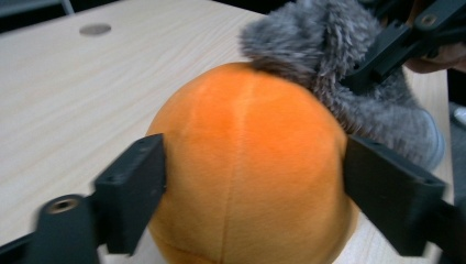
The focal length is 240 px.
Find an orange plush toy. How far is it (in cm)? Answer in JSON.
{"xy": [254, 123], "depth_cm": 8.3}
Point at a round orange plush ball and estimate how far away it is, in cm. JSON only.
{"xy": [256, 207], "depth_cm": 7.8}
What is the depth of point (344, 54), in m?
0.104
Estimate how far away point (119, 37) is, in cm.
38.0
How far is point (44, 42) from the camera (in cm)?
36.0
